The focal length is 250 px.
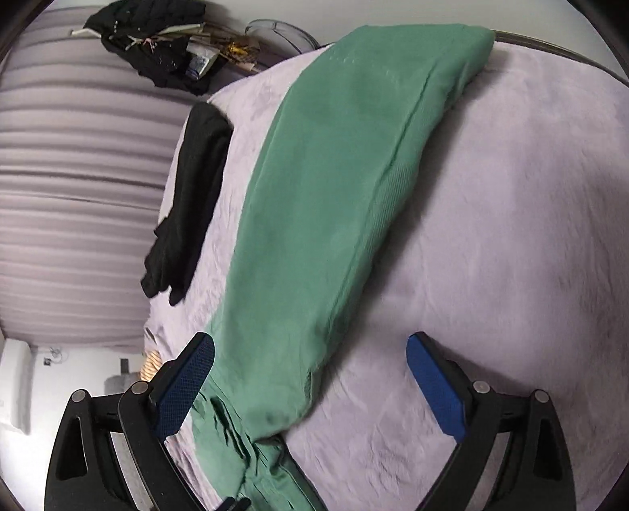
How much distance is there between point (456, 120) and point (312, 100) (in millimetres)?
96

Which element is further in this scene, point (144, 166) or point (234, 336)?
point (144, 166)

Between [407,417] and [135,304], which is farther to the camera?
[135,304]

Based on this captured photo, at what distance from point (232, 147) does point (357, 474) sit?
382 millimetres

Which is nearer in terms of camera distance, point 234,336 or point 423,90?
point 423,90

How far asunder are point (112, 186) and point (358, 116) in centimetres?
176.8

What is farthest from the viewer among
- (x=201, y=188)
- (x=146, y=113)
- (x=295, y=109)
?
(x=146, y=113)

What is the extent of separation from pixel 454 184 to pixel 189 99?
1.74m

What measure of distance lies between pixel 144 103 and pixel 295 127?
1.65 m

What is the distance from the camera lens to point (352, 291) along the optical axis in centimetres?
11.7

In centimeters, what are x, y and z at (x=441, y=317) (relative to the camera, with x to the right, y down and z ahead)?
(5.7, 2.7, 9.8)

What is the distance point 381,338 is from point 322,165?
0.10 meters

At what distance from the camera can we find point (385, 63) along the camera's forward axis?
102 mm

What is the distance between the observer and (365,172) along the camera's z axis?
0.383ft

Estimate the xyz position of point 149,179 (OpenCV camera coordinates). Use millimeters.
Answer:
(-1095, -521, 1339)

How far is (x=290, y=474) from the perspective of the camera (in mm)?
180

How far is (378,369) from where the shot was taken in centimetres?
12.3

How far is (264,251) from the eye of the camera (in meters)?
0.19

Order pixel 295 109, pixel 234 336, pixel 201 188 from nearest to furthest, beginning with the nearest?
pixel 295 109
pixel 234 336
pixel 201 188

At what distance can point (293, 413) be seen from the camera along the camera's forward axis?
170 mm

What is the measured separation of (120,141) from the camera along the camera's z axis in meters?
1.09

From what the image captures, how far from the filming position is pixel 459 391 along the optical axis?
0.06 meters

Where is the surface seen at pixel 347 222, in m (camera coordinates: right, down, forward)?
(0.017, -0.017, 0.128)
